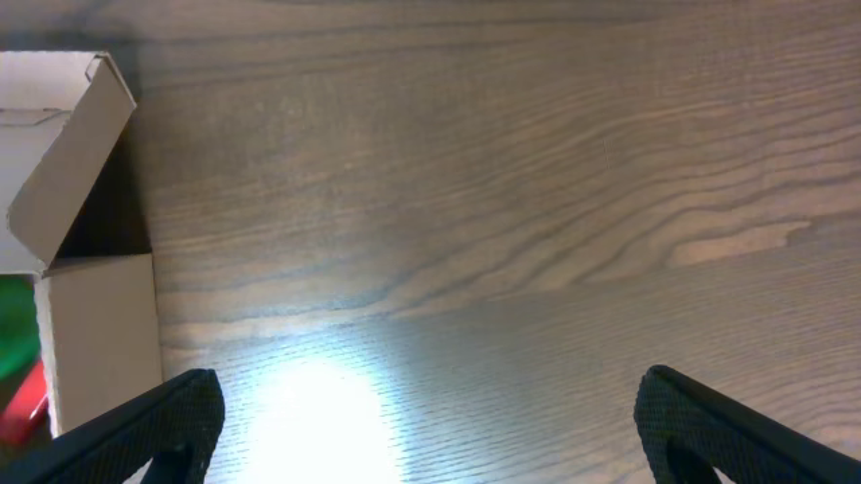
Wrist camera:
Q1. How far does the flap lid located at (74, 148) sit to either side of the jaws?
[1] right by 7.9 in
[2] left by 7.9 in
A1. 2

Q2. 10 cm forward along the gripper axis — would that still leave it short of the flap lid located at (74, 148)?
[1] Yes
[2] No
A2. 1

